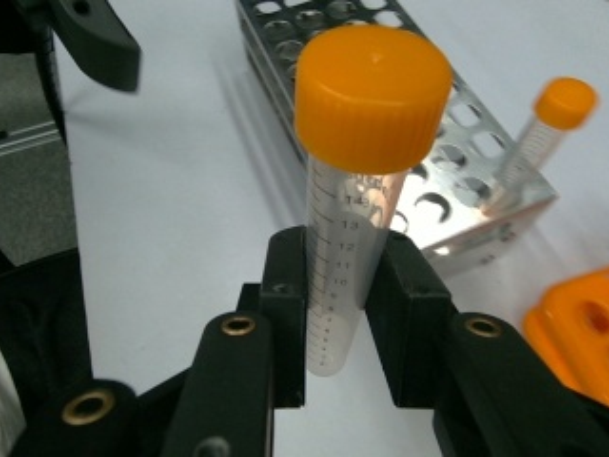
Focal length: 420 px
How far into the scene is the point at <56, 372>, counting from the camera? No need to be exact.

355 millimeters.

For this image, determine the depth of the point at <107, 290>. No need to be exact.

273 millimeters.

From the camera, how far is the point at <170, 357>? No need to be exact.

251 millimeters.

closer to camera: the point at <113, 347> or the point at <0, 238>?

The point at <113, 347>.

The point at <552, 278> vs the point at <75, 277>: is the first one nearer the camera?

Yes.

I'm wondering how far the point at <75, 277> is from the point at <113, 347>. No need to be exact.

216 millimeters.

